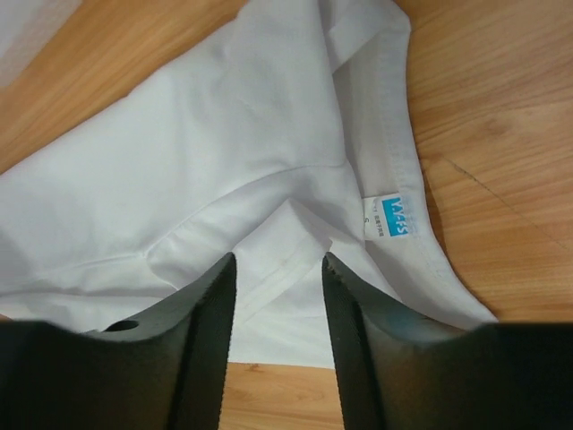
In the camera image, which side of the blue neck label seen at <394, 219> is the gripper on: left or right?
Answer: left
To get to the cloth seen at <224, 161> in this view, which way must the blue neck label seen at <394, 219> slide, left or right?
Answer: left
